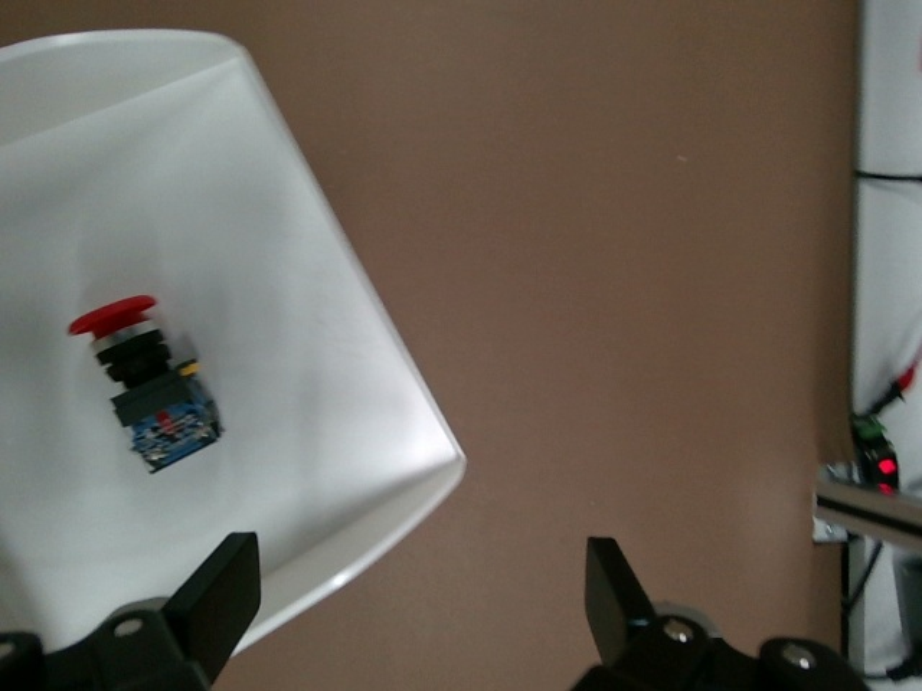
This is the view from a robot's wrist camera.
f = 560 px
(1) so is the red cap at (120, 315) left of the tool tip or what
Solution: yes
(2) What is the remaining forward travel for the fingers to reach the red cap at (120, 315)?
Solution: 13.8 cm
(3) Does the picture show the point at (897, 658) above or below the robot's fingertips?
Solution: below
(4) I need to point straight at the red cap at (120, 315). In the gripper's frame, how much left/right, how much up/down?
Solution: left: 17.0 cm, up: 6.1 cm
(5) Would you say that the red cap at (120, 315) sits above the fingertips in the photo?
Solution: yes
